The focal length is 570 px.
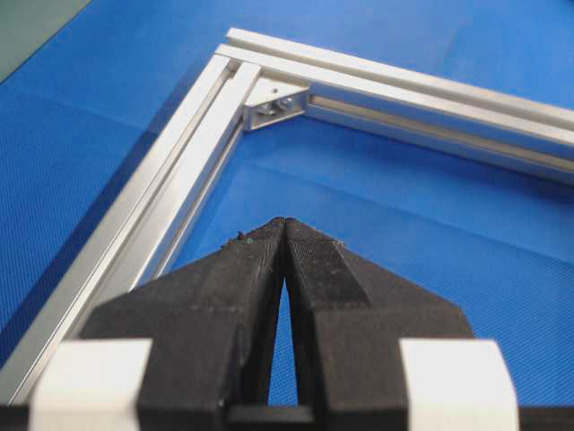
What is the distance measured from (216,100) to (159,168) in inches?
2.31

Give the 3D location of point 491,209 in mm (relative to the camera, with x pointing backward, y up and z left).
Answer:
(-301, 1, -114)

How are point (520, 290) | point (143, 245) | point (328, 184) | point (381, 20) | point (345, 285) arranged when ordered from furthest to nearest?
point (381, 20) > point (328, 184) > point (520, 290) > point (143, 245) > point (345, 285)

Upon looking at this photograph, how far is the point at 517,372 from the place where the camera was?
0.795 feet

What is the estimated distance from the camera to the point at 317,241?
0.12 m

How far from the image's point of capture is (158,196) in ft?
0.87

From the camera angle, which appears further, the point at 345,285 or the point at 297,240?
the point at 297,240

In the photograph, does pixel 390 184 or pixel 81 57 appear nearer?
pixel 390 184

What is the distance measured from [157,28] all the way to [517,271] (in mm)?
273

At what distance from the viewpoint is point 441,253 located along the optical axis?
0.28 m

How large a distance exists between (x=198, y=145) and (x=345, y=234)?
0.09m

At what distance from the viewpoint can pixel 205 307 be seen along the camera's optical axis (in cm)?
7.8

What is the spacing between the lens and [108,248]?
0.23 meters

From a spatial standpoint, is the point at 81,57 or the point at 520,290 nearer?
the point at 520,290

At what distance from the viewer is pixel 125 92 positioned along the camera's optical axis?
34.1cm

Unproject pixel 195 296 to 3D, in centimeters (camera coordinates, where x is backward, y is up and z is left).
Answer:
(-8.3, -1.2, 1.2)

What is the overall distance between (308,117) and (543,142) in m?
0.13

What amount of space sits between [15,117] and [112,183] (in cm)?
7.9

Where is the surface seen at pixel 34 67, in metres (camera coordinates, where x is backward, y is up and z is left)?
(-0.350, 0.089, 0.149)

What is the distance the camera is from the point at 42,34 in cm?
37.4

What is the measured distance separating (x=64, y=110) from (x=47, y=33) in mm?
81

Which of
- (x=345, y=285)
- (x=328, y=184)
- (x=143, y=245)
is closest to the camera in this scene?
(x=345, y=285)

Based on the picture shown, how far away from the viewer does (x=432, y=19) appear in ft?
1.37
